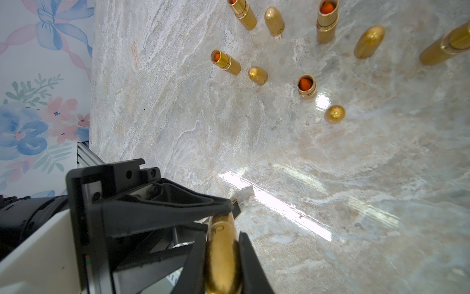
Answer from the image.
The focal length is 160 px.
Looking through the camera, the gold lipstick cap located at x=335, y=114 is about seventeen centimetres away.
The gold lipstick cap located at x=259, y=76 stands four centimetres high.
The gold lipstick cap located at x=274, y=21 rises four centimetres from the tabletop.
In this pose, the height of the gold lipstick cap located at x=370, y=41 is four centimetres.
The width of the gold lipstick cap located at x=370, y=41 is two centimetres.
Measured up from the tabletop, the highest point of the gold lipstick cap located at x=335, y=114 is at four centimetres.
